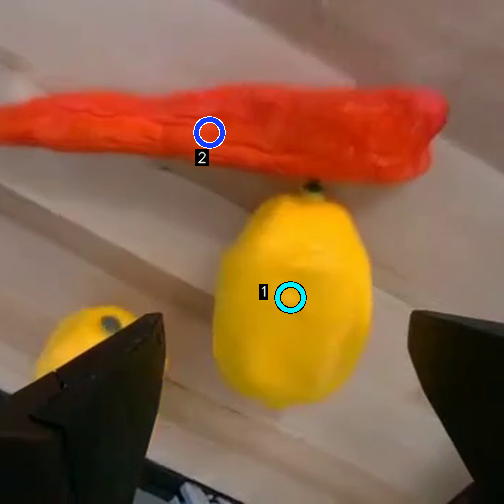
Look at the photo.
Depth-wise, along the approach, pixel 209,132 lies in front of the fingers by 1.3 inches.
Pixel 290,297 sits 0.6 inches from the gripper's fingertips.
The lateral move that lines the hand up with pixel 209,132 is 0.8 inches left.
